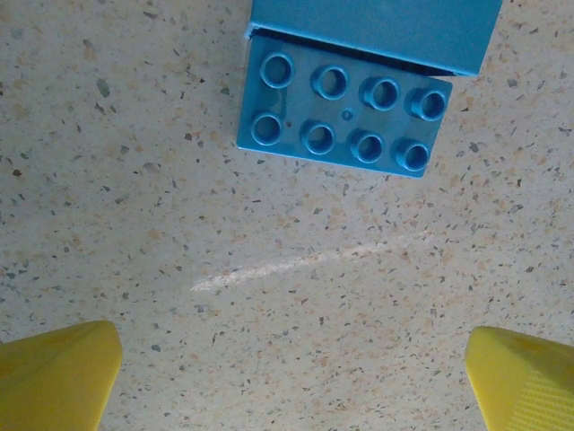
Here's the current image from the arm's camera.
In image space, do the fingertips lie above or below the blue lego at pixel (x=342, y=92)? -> Below
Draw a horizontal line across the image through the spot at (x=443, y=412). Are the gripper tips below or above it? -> Above
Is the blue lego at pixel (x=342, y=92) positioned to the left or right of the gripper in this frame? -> Right
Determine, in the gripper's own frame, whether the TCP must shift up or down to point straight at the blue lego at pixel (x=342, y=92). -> Up
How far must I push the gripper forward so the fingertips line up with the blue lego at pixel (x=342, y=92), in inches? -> Approx. 1.4 inches
